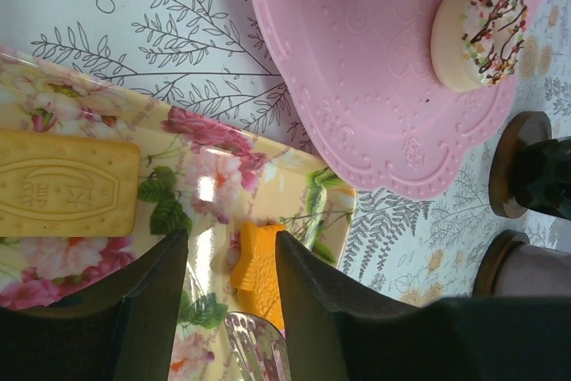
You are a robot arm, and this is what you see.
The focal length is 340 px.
<question>In the frame, is the yellow biscuit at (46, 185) to the right or to the left of the orange fish-shaped cake?</question>
<answer>left</answer>
<question>If you use the floral tray at (219, 173) as a reference, is the yellow biscuit on the left or the right in the photo?</question>
<answer>left</answer>
<question>To get to the orange fish-shaped cake, what vertical direction in the photo does the floral tray at (219, 173) need to move in?</question>
<answer>down</answer>
<question>To get the orange fish-shaped cake over to the yellow biscuit, would it have to move closer to the camera or farther from the camera?</question>
<answer>closer</answer>
